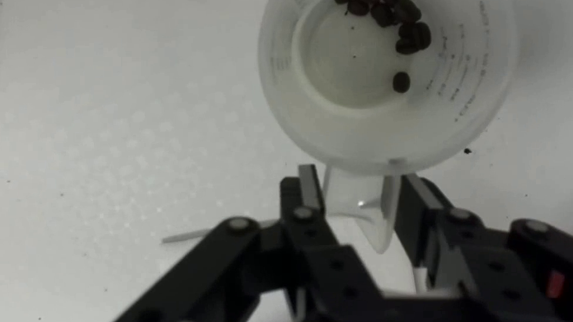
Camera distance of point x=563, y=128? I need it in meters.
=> It's roughly 0.229 meters from the lens.
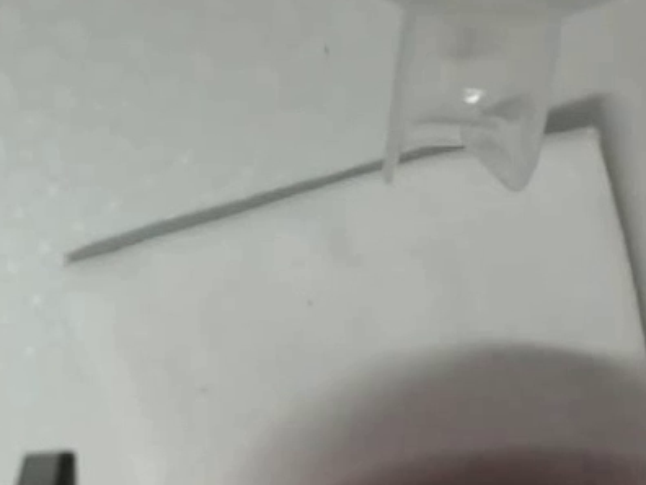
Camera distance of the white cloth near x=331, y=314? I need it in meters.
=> It's roughly 0.321 meters from the lens.
